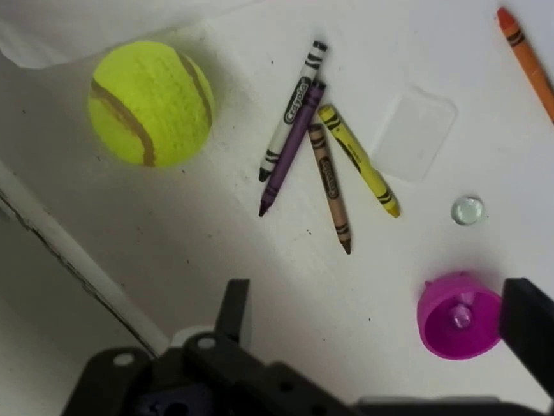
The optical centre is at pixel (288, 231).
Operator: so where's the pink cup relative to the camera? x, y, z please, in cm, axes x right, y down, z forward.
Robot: (11.4, 6.4, 32.0)
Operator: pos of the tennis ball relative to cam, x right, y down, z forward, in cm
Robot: (-6.2, -5.8, 21.3)
